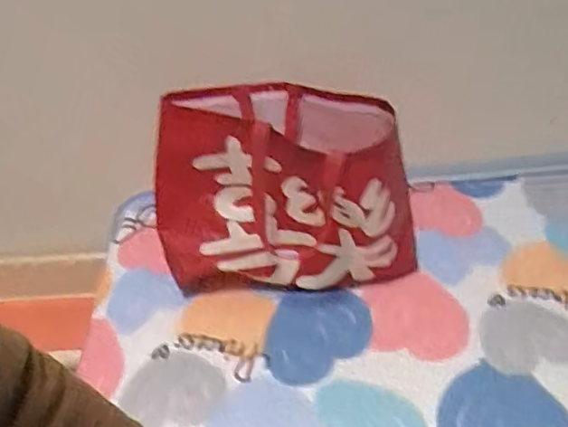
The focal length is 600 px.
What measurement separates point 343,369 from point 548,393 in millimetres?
276

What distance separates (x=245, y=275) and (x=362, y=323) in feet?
0.64

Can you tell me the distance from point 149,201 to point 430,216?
56.4cm

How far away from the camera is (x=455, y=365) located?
2.762 ft

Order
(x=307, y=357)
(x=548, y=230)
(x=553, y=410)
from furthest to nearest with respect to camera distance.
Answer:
(x=548, y=230) → (x=307, y=357) → (x=553, y=410)

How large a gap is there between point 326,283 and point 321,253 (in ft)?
0.19

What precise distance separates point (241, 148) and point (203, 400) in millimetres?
357

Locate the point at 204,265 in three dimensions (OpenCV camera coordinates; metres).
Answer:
(-0.126, 0.083, 0.954)

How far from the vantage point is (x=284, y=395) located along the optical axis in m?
0.84

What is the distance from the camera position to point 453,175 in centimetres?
117.6

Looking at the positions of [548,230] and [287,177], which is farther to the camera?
[548,230]

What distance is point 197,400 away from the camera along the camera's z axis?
835 mm

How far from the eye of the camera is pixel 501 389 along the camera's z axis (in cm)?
81.7

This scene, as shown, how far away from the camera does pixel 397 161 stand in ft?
2.81

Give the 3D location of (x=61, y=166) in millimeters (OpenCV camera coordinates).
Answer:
(-372, -78, 1007)

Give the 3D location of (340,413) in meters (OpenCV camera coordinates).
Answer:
(0.076, 0.270, 0.810)

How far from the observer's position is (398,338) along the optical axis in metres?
1.03

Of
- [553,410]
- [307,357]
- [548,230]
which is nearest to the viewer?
[553,410]

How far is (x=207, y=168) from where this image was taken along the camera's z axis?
2.974 feet

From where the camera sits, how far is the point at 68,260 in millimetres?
1155

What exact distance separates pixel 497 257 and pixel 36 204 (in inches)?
31.63

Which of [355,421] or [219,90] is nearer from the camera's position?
[355,421]

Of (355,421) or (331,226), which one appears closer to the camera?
(355,421)
